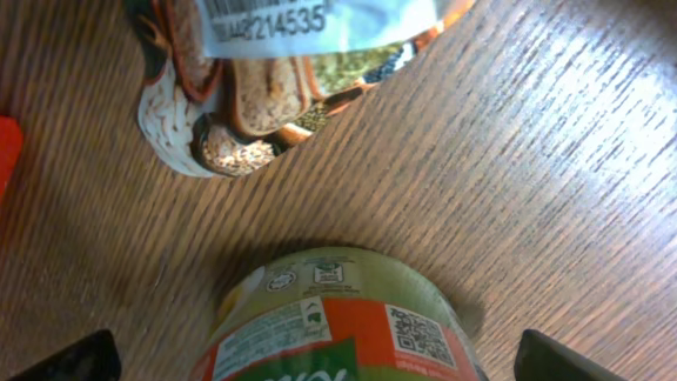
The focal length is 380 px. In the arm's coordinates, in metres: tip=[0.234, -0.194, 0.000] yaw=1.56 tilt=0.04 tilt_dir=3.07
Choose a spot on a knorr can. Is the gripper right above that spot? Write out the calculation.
Knorr can: at (341, 347)
Spot straight below the gripper: (320, 320)
Error right in the picture ≈ 0.004 m
Error up in the picture ≈ 0.027 m (measured parallel to the ground, though from here the point appears below the landing spot)
Picture right, in the arm's axes = (cos(yaw), sin(yaw)) = (cos(1.56), sin(1.56)) = (0.011, 1.000)
Picture up, in the arm's axes = (-sin(yaw), cos(yaw)) = (-1.000, 0.011)
Move = error right × picture right + error up × picture up = 0.004 × (0.011, 1.000) + 0.027 × (-1.000, 0.011) = (-0.027, 0.004) m
Goal = tip + move = (0.234, -0.194) + (-0.027, 0.004) = (0.207, -0.190) m
Length of the move = √((-0.027)² + 0.004²) = 0.027 m
Lined up (within 0.02 m)? 0.027 ≥ 0.02, so no
